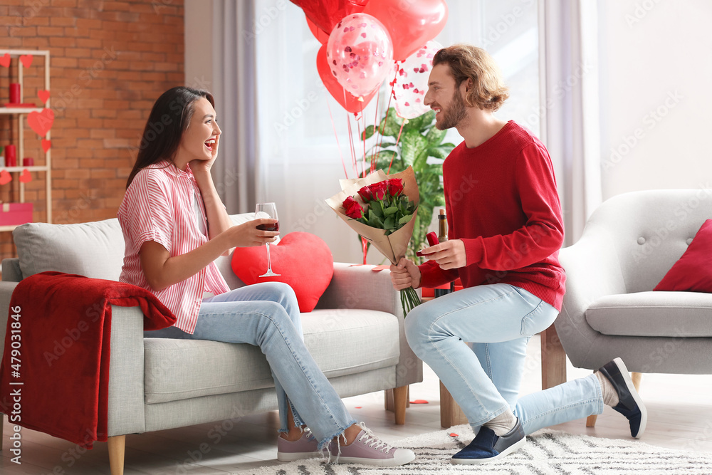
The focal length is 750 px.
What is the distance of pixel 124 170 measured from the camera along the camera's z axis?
5.82 meters

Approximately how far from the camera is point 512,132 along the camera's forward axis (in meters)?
2.10

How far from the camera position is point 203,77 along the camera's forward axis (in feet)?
19.4

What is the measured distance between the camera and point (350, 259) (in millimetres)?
5102

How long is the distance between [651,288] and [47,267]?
216 centimetres

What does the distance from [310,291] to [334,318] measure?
0.86ft

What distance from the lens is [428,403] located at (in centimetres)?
298

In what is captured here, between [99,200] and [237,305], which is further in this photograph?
[99,200]

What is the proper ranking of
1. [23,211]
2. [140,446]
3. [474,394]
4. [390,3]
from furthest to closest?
[23,211] > [390,3] > [140,446] > [474,394]

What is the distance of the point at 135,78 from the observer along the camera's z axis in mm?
5805

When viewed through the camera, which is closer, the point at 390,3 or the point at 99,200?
the point at 390,3

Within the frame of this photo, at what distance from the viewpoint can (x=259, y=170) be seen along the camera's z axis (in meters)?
5.47

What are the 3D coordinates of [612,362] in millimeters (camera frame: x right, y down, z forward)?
(814, 395, 2377)

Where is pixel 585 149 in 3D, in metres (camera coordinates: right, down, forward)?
(1.18, -0.45, 3.85)

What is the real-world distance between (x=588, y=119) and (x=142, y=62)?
3554 mm

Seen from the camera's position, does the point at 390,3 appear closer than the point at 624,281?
No

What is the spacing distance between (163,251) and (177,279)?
88 mm

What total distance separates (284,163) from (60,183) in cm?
170

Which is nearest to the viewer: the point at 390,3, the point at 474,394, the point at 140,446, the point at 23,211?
the point at 474,394

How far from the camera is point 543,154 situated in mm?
2061

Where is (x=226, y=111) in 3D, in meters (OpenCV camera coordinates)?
(-0.98, -0.96, 5.69)

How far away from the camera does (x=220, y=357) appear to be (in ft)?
7.13

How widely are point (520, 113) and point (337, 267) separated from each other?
6.05ft
